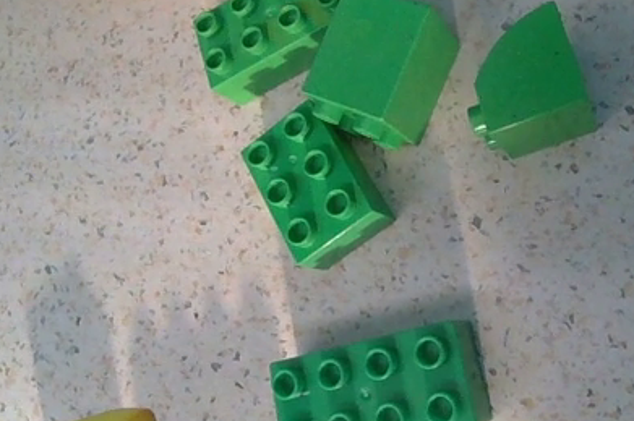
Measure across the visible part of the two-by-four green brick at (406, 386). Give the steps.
Real size ≈ 6.6 cm
Edge pixels: (277, 412), (482, 371)
Size in pixels = √((482 - 277)² + (412 - 371)²) = 209 px
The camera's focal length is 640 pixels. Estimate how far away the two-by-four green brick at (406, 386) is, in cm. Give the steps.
Distance = focal length · real size / size in pixels = 640 · 6.6 / 209 = 20.2 cm
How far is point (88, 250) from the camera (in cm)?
26.5
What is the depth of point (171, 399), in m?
0.237
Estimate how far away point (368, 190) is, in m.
0.209
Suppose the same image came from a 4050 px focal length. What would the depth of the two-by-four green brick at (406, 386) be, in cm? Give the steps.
Distance = focal length · real size / size in pixels = 4050 · 6.6 / 209 = 127.9 cm
